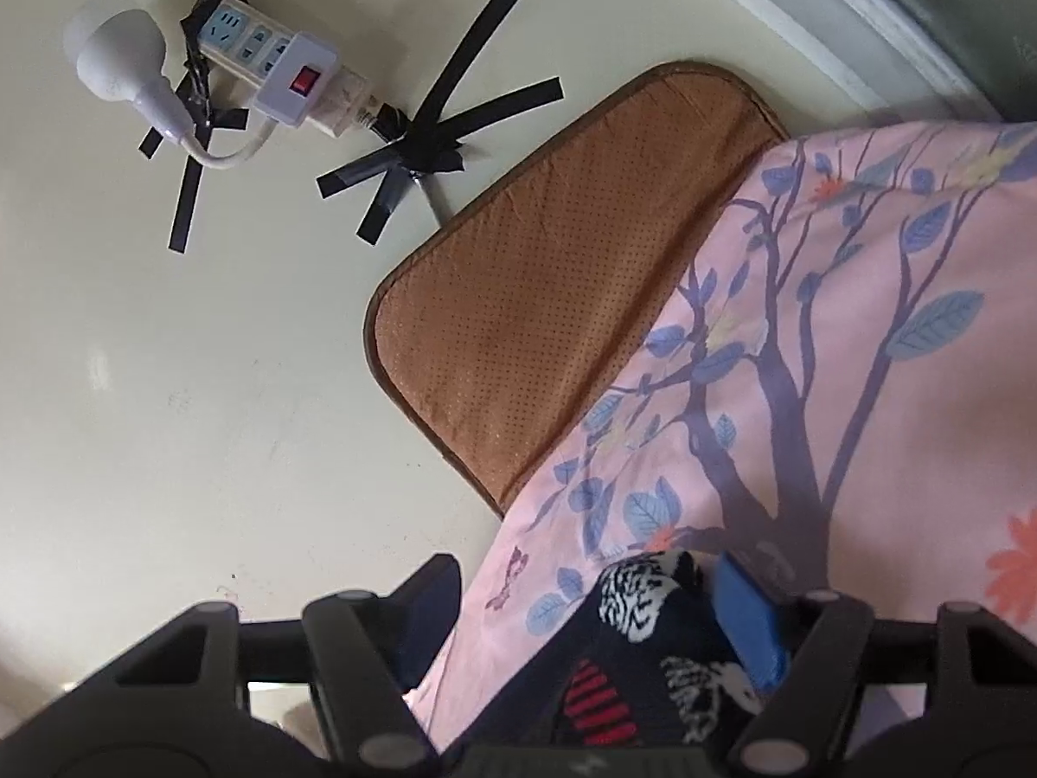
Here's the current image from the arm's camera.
**Question:** Is the brown cushion at [518, 312] narrow enough to fit between the fingers when they open to 60 mm? True or false?
**Answer:** False

**Question:** Moving the power strip at [240, 39] toward the brown cushion at [518, 312]: is that a move to the left or to the right in this view?
**Answer:** Right

**Question:** If the robot picked up the brown cushion at [518, 312], which way would it have to carry it in the image to reach the power strip at [240, 39], down or up?
**Answer:** Up

